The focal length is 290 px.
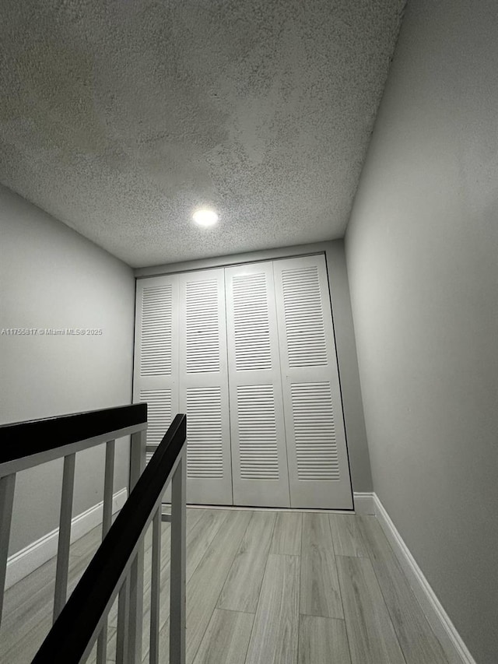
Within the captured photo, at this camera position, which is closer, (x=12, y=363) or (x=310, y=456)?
(x=12, y=363)

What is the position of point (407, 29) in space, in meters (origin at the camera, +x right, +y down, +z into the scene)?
(0.55, -1.05, 1.01)

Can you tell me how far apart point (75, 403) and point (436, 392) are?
2.27 m

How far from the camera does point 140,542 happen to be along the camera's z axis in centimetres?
61

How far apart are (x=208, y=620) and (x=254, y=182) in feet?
7.48

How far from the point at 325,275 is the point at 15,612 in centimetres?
289

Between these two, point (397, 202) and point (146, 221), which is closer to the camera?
point (397, 202)

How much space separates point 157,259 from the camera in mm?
2883

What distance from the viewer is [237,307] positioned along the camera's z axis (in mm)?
2744

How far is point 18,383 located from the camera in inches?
68.9

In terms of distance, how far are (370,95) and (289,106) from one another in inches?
14.5

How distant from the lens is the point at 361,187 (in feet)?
6.05

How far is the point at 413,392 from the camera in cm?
128

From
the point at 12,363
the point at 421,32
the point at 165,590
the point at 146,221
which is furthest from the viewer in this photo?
the point at 146,221

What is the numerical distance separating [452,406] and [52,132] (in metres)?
2.08

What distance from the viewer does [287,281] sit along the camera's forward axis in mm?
2707

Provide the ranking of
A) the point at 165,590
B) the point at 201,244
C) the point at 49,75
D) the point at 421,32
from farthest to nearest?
1. the point at 201,244
2. the point at 165,590
3. the point at 49,75
4. the point at 421,32

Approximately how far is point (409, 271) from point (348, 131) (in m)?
0.87

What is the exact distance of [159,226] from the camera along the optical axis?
228 cm

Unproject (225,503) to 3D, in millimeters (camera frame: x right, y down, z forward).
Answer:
(-200, 1445, 2439)

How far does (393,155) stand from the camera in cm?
125

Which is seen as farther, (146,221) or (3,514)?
(146,221)

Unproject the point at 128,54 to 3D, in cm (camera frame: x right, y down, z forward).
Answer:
(-46, -106, 111)
